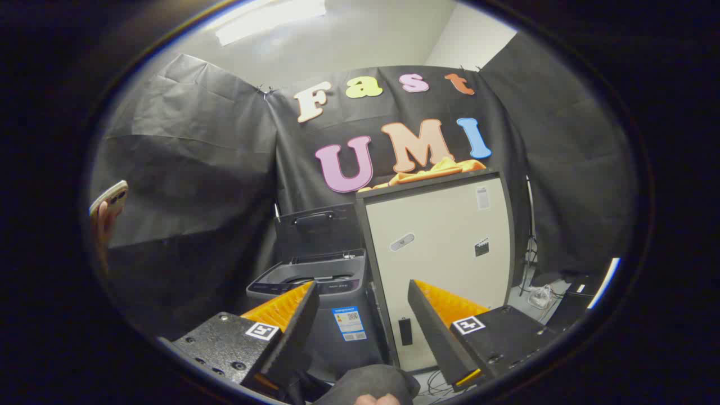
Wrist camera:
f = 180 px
nearest to cam (the surface at (214, 185)|the cream cabinet located at (439, 247)): cream cabinet located at (439, 247)
measured depth of the surface at (417, 232) (cm): 38.0
the surface at (277, 263) depth estimate (cm): 76.3
